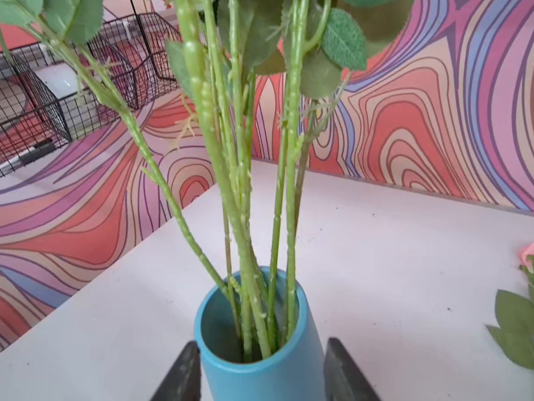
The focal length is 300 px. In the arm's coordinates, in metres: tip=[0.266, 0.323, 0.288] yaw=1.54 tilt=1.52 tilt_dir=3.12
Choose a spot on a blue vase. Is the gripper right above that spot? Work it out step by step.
Blue vase: at (267, 393)
Going straight down, the gripper lands: below the image
Error right in the image ≈ -0.013 m
Error up in the image ≈ 0.033 m
Image right, in the arm's axes = (cos(yaw), sin(yaw)) = (cos(1.54), sin(1.54)) = (0.031, 1.000)
Image up, in the arm's axes = (-sin(yaw), cos(yaw)) = (-1.000, 0.031)
Move = error right × image right + error up × image up = -0.013 × (0.031, 1.000) + 0.033 × (-1.000, 0.031) = (-0.033, -0.012) m
Target = tip + move = (0.266, 0.323) + (-0.033, -0.012) = (0.233, 0.311) m
Distance to move = √((-0.033)² + (-0.012)²) = 0.035 m
Lined up (within 0.02 m)? 0.035 ≥ 0.02, so no
